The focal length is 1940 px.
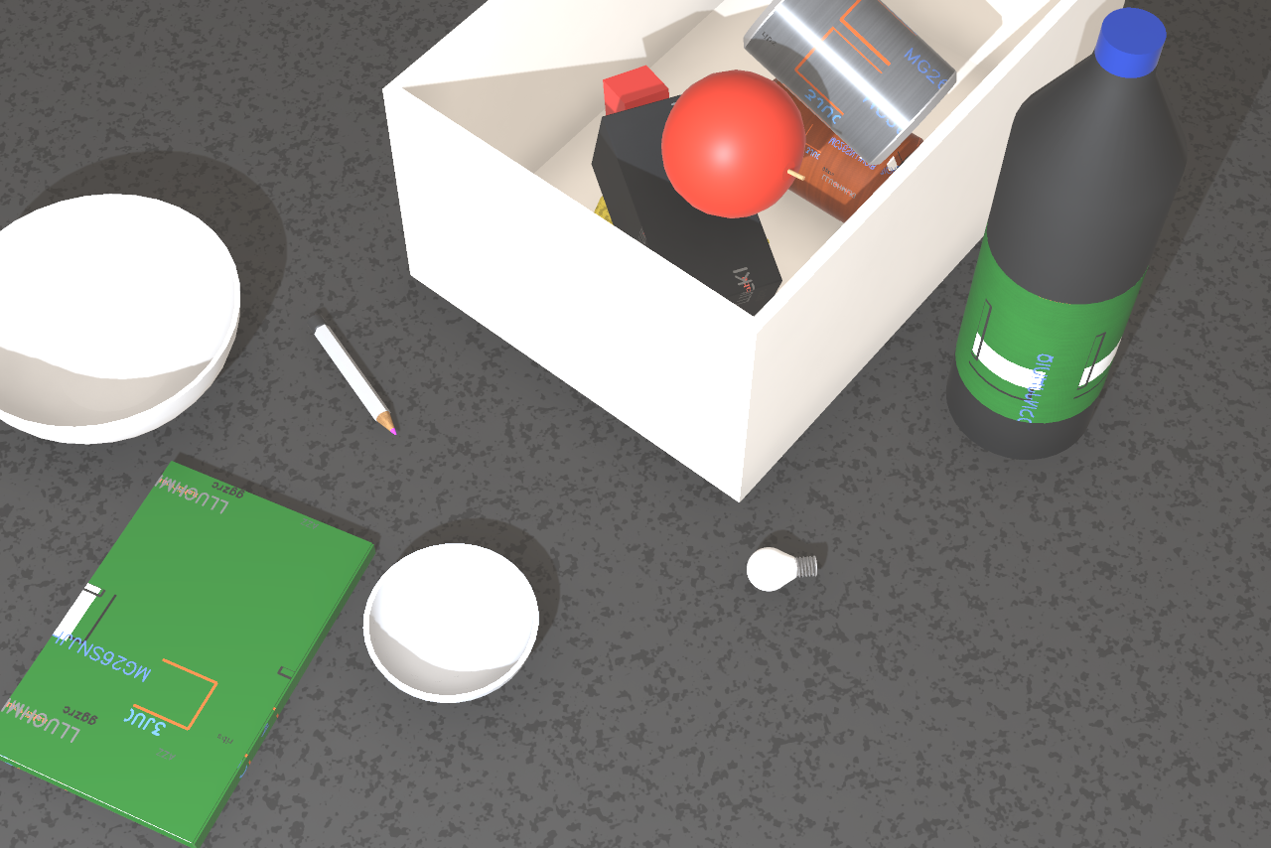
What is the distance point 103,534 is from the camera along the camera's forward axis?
1.115 meters

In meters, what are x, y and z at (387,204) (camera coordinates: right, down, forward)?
(-0.159, -0.141, 1.247)

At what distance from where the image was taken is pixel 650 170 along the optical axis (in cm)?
111.1

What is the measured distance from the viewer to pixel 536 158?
1250 mm

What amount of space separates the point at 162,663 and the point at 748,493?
0.344m

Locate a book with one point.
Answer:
(181,653)

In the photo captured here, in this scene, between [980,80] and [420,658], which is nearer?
[420,658]

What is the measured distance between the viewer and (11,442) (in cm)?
114.8

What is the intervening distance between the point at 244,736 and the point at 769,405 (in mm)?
335

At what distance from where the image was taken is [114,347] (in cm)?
118.1

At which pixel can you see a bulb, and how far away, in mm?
(777, 568), 1080 mm

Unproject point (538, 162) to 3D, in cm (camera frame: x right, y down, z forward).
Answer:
(-6.3, -16.9, 125.5)

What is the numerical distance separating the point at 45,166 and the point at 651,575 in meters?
0.494

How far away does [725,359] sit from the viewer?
3.365ft

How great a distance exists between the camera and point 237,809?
1026 mm

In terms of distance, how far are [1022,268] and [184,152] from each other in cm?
56.8

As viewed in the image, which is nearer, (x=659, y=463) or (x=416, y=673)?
(x=416, y=673)

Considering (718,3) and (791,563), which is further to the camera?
(718,3)

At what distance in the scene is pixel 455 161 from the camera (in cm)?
107.5
